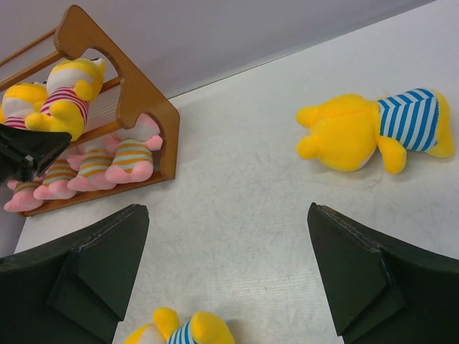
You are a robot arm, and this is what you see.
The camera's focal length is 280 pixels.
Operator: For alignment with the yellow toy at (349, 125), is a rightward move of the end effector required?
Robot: Yes
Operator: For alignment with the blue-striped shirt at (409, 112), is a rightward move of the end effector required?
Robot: Yes
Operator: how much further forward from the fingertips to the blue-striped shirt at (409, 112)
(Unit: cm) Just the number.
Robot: 20.9
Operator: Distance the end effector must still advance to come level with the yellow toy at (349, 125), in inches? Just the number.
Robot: 8.8
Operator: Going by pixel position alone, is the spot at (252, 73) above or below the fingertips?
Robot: Above
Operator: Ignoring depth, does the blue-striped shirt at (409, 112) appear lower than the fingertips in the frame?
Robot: No
